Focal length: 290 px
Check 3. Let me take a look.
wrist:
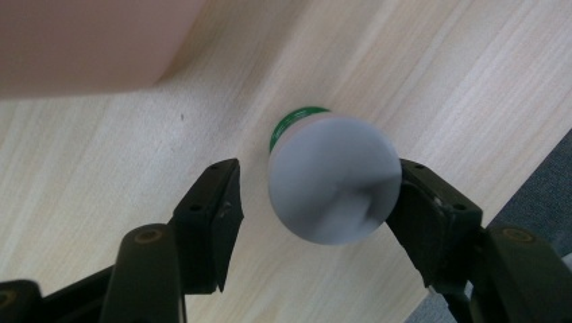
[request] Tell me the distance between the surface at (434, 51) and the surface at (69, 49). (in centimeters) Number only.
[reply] 13.7
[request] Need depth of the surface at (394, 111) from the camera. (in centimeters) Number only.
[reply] 13.9
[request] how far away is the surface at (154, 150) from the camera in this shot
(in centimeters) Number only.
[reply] 13.4
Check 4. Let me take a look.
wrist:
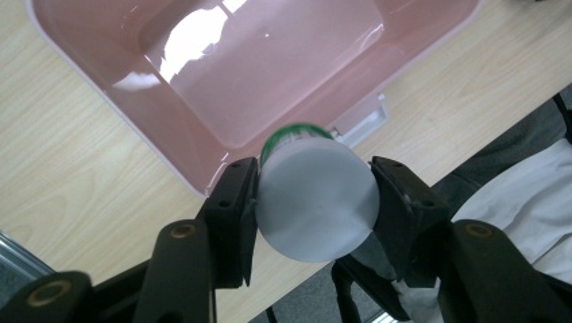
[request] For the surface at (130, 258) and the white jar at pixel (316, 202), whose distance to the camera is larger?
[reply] surface at (130, 258)
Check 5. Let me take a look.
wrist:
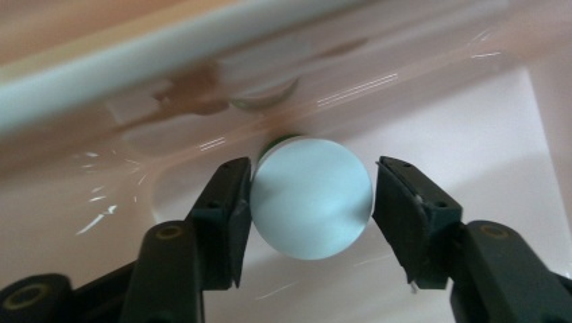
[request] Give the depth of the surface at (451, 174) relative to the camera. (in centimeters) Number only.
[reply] 15.3
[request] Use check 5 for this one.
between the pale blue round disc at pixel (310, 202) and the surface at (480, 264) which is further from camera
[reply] pale blue round disc at pixel (310, 202)
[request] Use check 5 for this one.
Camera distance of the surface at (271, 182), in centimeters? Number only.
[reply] 9.1
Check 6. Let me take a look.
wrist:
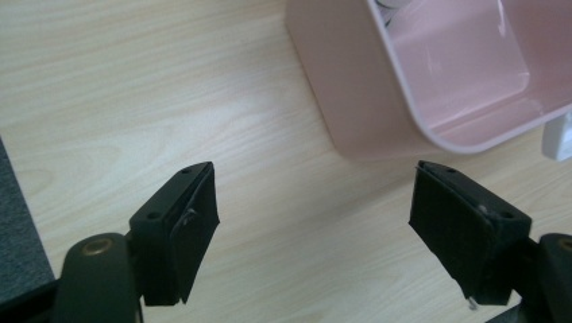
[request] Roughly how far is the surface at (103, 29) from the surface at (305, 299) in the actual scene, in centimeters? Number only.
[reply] 26.5
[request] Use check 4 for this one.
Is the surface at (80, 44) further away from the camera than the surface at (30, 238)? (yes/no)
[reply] no
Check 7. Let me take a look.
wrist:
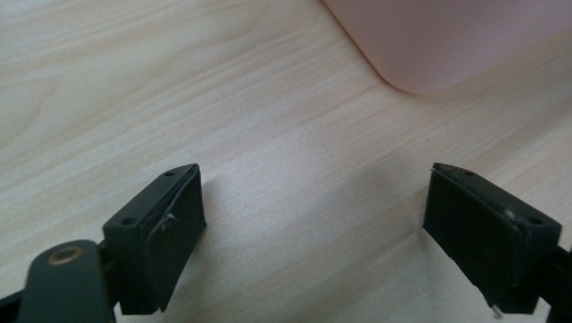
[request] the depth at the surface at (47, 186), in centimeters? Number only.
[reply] 10.2
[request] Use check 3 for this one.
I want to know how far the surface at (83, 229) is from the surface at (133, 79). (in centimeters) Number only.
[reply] 8.7
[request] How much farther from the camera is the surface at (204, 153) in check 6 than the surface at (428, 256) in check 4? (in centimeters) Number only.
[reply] 15.3
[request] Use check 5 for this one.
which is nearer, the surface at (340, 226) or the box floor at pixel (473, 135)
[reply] surface at (340, 226)
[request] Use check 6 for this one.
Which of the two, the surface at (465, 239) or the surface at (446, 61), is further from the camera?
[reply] surface at (446, 61)
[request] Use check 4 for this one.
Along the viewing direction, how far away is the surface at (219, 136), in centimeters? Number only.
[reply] 29.7
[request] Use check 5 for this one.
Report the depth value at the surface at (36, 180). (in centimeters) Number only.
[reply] 14.3
